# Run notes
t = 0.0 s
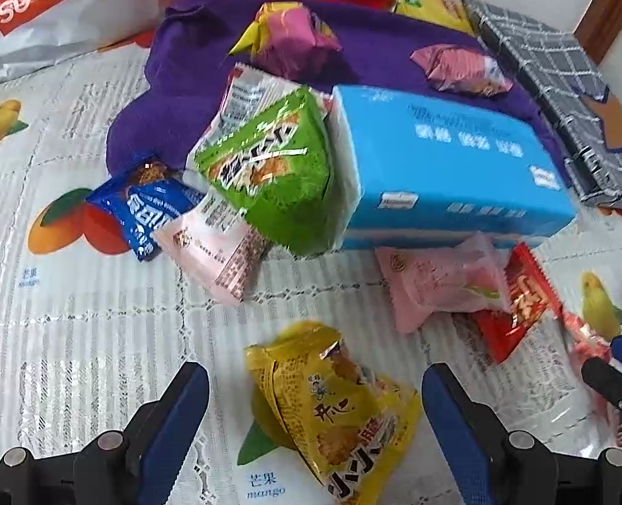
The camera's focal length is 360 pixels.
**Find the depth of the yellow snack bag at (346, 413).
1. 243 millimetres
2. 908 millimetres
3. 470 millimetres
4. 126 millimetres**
4

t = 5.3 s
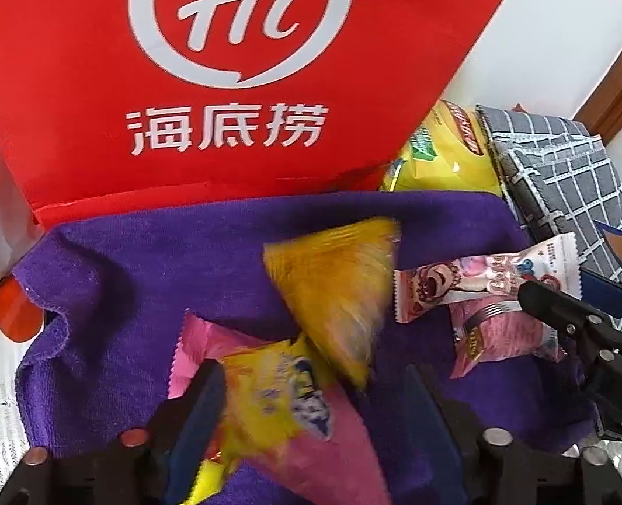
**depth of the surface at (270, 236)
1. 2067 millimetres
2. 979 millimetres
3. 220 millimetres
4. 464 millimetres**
3

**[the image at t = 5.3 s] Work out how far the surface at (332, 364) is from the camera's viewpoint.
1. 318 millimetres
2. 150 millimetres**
2

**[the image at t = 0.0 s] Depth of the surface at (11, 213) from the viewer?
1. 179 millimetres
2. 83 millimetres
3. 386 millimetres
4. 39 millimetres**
1

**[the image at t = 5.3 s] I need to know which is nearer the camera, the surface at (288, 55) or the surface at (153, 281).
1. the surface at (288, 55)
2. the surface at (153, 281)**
1

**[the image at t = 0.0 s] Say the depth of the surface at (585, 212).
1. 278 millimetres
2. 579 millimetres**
1

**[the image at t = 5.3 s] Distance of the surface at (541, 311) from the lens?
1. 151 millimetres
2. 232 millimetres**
1

